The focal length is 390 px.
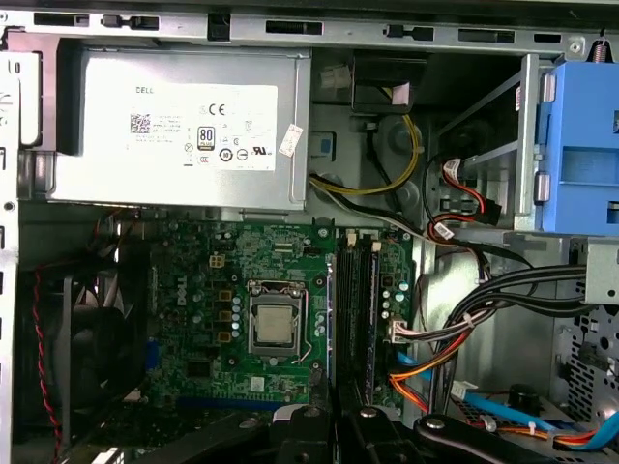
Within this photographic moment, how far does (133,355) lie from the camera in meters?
0.28

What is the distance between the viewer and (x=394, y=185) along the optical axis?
300 millimetres

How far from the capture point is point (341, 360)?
0.33 metres

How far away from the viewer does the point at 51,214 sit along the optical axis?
209 millimetres

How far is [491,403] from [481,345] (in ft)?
0.22

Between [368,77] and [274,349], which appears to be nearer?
[368,77]

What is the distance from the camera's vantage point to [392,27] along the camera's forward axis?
0.590 feet

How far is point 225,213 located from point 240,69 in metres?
0.17

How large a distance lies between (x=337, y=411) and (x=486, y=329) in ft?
0.90

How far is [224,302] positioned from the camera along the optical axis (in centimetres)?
33.7

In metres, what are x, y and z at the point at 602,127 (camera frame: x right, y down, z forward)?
(0.138, -0.052, 0.178)

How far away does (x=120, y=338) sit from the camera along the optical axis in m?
0.26

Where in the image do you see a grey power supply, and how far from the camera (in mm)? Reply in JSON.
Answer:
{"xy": [185, 127], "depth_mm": 193}

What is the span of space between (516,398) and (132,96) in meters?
0.36

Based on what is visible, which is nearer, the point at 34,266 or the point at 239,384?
the point at 34,266

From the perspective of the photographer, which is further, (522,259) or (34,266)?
(522,259)

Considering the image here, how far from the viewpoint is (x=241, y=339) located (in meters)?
0.34

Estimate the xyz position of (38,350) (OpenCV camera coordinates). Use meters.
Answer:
(-0.137, 0.058, 0.193)
